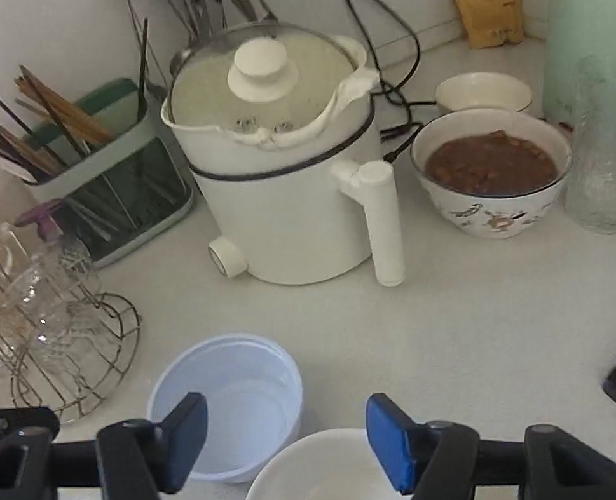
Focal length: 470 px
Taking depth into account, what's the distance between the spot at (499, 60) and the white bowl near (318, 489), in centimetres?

71.7 cm

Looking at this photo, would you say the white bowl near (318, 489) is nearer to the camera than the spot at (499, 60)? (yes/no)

Yes

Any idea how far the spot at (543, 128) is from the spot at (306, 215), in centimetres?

25.7 cm

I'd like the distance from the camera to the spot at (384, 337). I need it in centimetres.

37.6 cm

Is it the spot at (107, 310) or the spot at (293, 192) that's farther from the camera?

The spot at (107, 310)

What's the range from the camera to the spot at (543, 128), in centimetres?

41.5 cm

